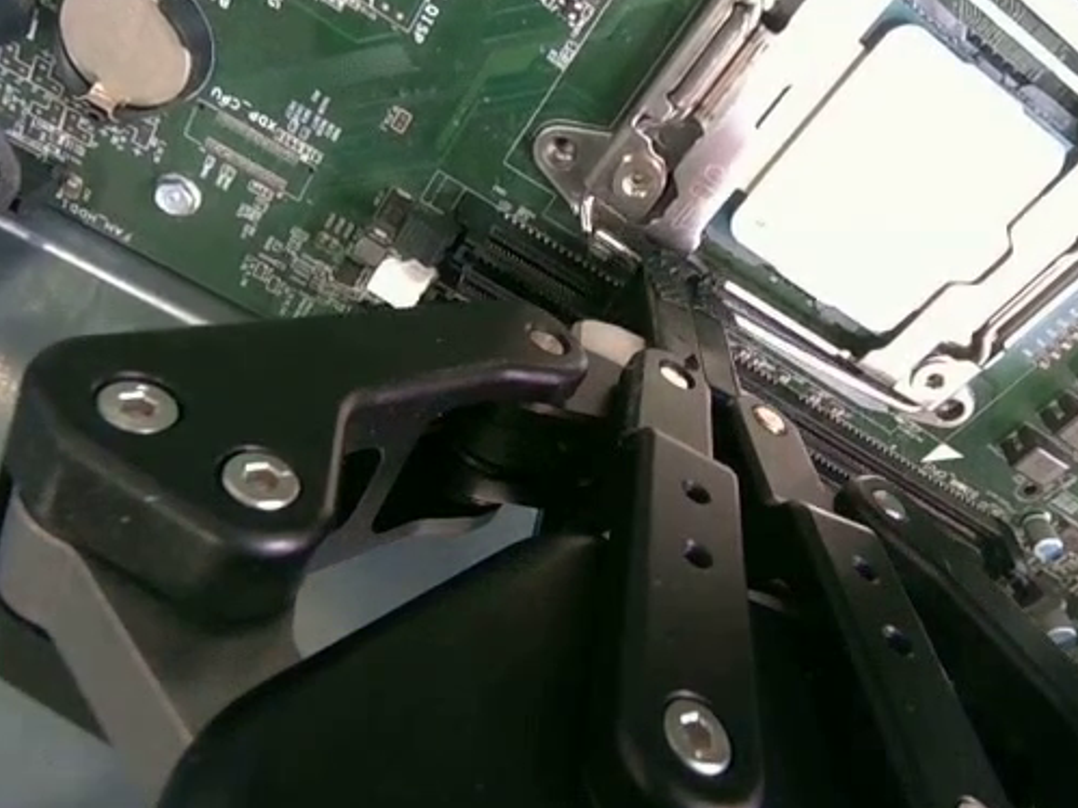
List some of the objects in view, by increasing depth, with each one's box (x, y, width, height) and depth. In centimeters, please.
- silver screw: [663, 698, 69, 80]; 6.3 cm
- silver screw: [220, 452, 82, 60]; 7.0 cm
- silver screw: [95, 380, 84, 56]; 7.0 cm
- silver screw: [153, 173, 50, 43]; 15.1 cm
- cylindrical capacitor: [1022, 512, 43, 52]; 18.5 cm

